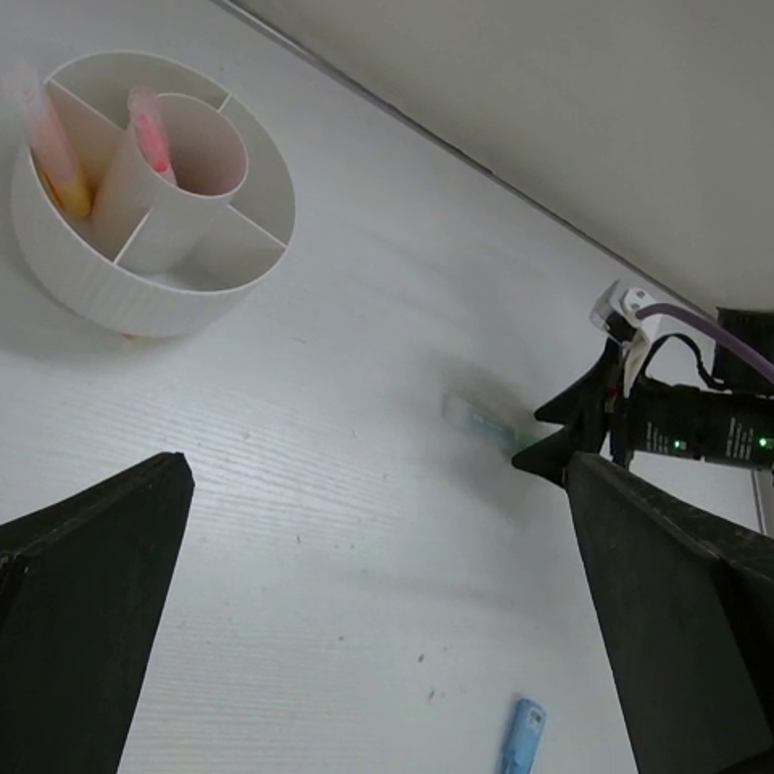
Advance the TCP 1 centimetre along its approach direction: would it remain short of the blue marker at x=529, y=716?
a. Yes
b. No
a
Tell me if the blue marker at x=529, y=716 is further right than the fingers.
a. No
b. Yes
b
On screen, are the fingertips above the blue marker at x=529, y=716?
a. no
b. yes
b
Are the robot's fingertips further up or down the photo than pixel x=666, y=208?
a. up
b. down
b
